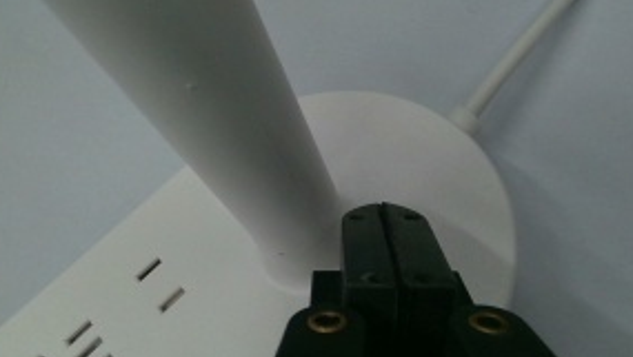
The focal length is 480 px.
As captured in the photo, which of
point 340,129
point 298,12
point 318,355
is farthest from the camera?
point 298,12

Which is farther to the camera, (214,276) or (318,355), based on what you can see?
(214,276)

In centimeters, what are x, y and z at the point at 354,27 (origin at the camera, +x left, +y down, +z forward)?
(-1.6, -6.3, 20.6)

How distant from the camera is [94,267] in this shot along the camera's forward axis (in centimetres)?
13.9

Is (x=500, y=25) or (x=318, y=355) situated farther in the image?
(x=500, y=25)

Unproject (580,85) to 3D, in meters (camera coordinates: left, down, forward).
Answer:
(-0.090, -0.032, 0.163)

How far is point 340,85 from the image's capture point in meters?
0.191

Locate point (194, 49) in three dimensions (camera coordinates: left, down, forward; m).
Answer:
(0.015, -0.016, 0.062)

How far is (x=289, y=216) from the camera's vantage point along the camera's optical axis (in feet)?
0.314

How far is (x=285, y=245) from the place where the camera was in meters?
0.088

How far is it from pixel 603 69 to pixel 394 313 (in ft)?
0.459

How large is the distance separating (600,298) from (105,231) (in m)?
0.167

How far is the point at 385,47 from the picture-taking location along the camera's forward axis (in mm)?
196

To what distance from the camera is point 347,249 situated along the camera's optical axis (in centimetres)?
8.2

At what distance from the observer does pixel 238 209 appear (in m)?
0.094

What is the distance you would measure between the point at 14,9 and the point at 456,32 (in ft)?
0.829

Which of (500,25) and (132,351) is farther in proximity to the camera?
(500,25)

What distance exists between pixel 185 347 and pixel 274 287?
26 mm

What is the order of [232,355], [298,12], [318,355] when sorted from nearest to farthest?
[318,355] → [232,355] → [298,12]

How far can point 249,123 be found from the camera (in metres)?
0.075

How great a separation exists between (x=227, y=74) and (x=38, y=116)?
203mm

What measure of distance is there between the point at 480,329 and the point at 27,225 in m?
0.192

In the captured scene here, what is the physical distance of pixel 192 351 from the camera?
0.116 meters
